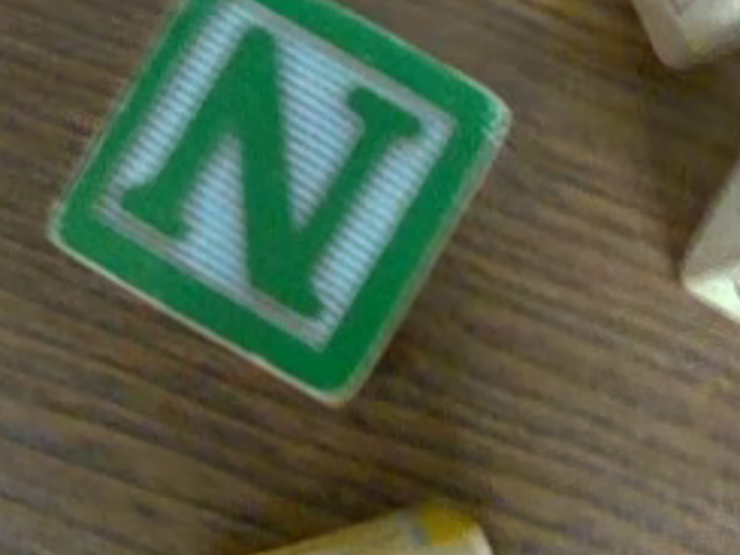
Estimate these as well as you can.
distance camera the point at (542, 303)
12 cm
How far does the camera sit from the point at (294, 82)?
9 cm
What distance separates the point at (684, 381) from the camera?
12 cm
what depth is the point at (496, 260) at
12 cm
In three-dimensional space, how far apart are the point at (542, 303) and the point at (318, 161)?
4 cm
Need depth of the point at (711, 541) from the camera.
11 cm
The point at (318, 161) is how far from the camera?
9 cm
